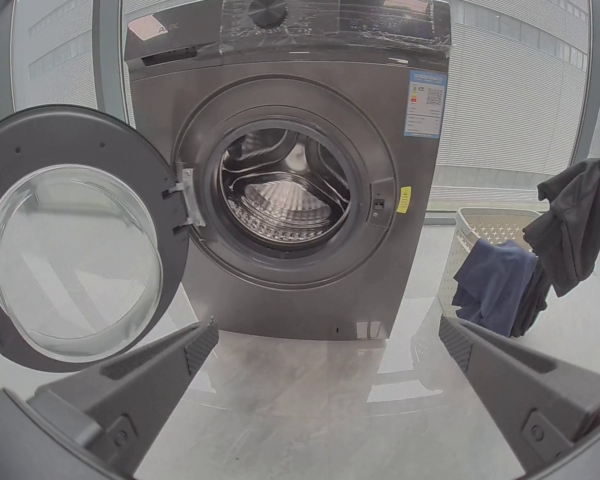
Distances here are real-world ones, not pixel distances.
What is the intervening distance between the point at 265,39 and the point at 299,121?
0.469 ft

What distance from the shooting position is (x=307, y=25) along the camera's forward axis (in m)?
0.257

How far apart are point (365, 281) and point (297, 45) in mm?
490

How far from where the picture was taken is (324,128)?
361 mm

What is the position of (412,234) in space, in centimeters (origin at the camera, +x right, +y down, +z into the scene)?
(22.8, -0.6, 44.8)

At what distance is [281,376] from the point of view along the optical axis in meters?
0.610

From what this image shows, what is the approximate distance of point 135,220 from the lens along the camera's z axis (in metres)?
0.332

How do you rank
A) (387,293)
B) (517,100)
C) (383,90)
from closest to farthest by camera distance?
(383,90)
(387,293)
(517,100)

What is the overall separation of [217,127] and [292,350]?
0.615 m

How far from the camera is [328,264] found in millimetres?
522

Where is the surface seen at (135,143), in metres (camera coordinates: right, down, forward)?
(-0.271, -0.146, 0.320)

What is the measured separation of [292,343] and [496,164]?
55.92 inches

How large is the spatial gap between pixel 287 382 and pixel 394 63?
2.447 ft

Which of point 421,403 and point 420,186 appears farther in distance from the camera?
point 421,403

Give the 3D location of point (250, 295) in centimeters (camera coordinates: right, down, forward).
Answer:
(-12.7, 14.2, 60.0)

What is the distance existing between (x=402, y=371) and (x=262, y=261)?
0.492 meters

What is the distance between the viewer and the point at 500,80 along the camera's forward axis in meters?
0.778

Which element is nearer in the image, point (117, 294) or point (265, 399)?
point (117, 294)

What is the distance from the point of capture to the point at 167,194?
40.9 centimetres

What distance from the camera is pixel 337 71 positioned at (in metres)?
0.296

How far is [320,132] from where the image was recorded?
36.1 cm

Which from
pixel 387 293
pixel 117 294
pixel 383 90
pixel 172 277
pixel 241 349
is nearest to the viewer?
pixel 383 90

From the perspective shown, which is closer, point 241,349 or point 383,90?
point 383,90
